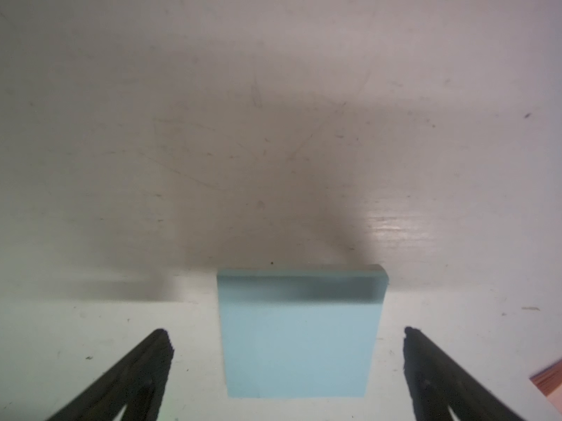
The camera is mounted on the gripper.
For this photo, is pixel 71,260 or pixel 549,105 closer to the camera? Answer in a sentence.
Checking pixel 71,260 against pixel 549,105, the one with less depth is pixel 549,105.
So how far is pixel 549,105 from pixel 397,213, in centimetres? Answer in a sentence.
Pixel 549,105 and pixel 397,213 sit about 6 cm from each other.
distance camera pixel 197,86
Report lengths in centimetres. Answer in a sentence.
The estimated depth of pixel 197,86 from the camera is 8 cm.
What is the distance between the camera and pixel 176,121, in centimetres? Answer in a sentence.
From the look of it, pixel 176,121 is 9 cm from the camera.
Distance, pixel 197,86 to pixel 346,78, in centimetres? Answer in a sentence.
The estimated distance from pixel 346,78 to pixel 197,86 is 5 cm.
how far is pixel 176,121 from pixel 402,167 in real life
Report lengths in centimetres. Answer in a sentence.
The distance of pixel 402,167 from pixel 176,121 is about 9 cm.
How far is pixel 346,78 from me, looking through this camera, in centimetres? Answer in a sentence.
The z-distance from the camera to pixel 346,78 is 8 cm.
